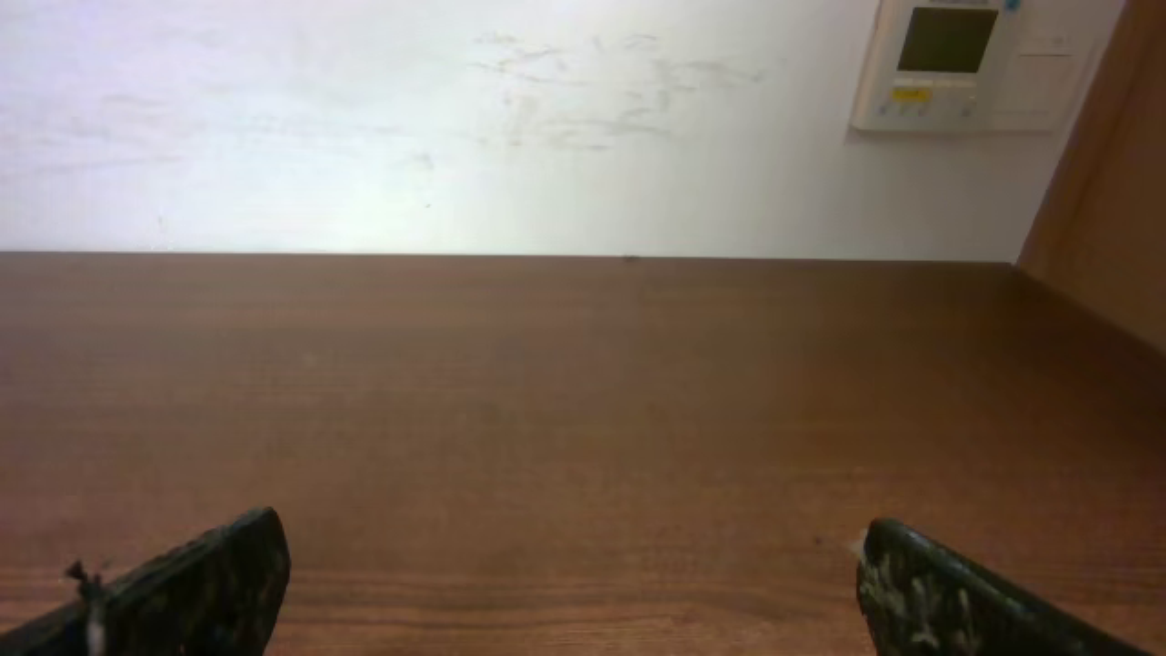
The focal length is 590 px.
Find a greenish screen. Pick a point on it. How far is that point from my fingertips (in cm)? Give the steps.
Where the fingertips would meet: pixel (576, 543), depth ≈ 9.5 cm
Greenish screen: pixel (957, 66), depth ≈ 54.7 cm
Ahead = object depth - fingertip depth = 54.7 - 9.5 = 45.2 cm
Right of the fingertips ≈ 35.5 cm
Down from the fingertips ≈ -27.8 cm
Distance = sqrt(ahead^2 + right^2 + down^2) = sqrt(45.2^2 + 35.5^2 + (-27.8)^2) = 63.8 cm
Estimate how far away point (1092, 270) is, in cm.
58.6
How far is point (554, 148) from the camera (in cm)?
57.3
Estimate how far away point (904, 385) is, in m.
0.44
